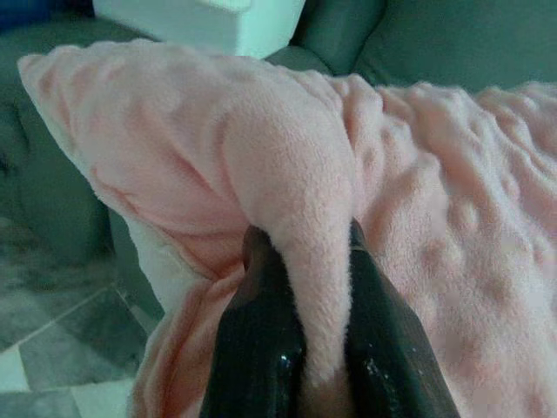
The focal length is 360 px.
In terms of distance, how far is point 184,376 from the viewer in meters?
0.089

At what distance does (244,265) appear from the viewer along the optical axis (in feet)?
0.249

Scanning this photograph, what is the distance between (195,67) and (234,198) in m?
0.041

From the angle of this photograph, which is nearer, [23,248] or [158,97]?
[158,97]

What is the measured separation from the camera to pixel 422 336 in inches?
2.44

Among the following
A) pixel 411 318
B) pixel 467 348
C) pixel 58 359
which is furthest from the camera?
pixel 58 359

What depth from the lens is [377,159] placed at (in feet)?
0.403

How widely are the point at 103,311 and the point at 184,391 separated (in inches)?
37.04

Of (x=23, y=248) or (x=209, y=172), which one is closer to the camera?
(x=209, y=172)

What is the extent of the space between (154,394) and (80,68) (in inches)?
4.52

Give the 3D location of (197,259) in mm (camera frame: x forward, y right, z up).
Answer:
(121, -29, -17)

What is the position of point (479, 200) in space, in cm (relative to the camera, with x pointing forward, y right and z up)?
(11.9, 6.7, 0.3)

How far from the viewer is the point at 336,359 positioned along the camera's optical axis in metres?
0.057

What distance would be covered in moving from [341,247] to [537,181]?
112mm

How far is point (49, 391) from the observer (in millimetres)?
759

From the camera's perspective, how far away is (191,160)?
99mm

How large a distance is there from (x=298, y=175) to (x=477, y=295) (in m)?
0.062

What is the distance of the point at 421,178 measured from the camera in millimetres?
120

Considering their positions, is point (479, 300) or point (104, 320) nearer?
point (479, 300)

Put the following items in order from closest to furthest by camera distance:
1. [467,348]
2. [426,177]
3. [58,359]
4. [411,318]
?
1. [411,318]
2. [467,348]
3. [426,177]
4. [58,359]

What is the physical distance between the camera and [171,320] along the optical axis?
10.0 cm

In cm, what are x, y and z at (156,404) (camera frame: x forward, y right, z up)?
(8.5, -3.0, -4.7)

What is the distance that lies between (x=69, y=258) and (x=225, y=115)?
95.3cm
